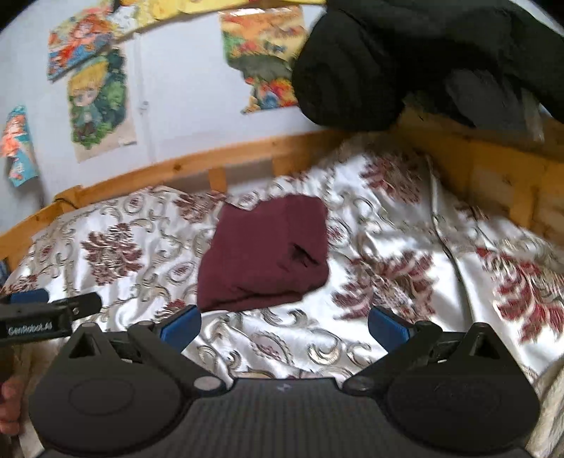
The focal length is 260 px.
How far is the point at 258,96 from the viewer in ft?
2.265

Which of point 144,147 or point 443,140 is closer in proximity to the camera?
point 443,140

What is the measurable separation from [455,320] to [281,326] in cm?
22.7

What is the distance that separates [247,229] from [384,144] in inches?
15.24

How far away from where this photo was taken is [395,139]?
1.917ft

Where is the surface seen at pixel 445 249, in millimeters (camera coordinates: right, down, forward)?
(236, 8, 333)

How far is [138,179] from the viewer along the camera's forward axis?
676 millimetres

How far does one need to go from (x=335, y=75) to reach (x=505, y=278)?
43.8 centimetres

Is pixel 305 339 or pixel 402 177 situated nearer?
pixel 305 339

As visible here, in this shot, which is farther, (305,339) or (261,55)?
(261,55)

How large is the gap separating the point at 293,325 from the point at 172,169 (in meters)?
0.574

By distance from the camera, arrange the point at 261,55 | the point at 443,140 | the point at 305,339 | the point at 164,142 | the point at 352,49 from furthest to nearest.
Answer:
the point at 164,142 > the point at 261,55 > the point at 443,140 > the point at 352,49 > the point at 305,339

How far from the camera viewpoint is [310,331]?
322 mm

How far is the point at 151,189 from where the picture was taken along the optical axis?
0.678m

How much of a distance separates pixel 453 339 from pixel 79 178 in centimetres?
102.3

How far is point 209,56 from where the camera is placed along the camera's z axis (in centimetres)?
61.1

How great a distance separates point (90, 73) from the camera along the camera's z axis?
0.544 m

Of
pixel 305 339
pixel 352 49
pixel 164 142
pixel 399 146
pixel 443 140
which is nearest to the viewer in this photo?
pixel 305 339

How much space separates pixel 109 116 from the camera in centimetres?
62.8

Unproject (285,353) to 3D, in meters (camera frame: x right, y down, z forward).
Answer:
(0.001, 0.131, 0.295)

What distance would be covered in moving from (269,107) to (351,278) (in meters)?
0.579

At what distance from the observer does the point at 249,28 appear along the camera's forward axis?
0.585 meters

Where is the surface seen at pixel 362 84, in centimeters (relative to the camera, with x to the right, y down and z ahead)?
(14.5, -30.0, 40.7)
